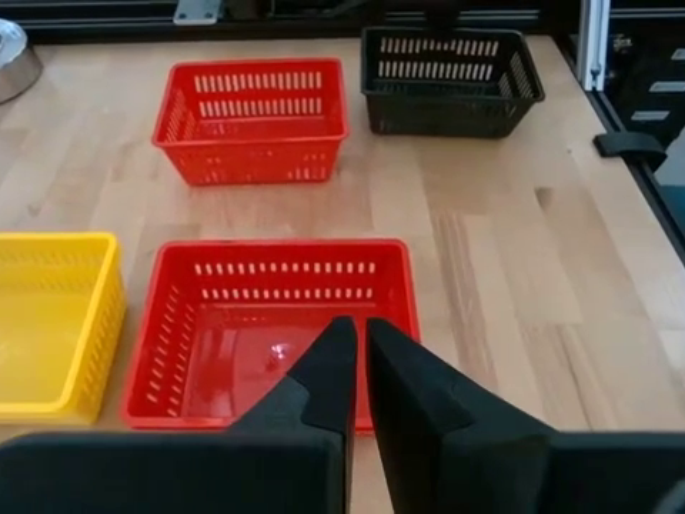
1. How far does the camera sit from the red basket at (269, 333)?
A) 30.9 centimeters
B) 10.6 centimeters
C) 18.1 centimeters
A
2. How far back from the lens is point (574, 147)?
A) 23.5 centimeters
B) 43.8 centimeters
B
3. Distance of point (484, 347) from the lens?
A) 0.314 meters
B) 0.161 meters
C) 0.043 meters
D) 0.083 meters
A
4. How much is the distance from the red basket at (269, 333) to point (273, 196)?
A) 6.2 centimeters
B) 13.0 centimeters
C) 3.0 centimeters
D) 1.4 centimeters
B
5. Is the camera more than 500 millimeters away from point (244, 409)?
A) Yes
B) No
B
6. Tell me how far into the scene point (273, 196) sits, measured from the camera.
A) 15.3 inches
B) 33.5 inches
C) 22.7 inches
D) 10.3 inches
A
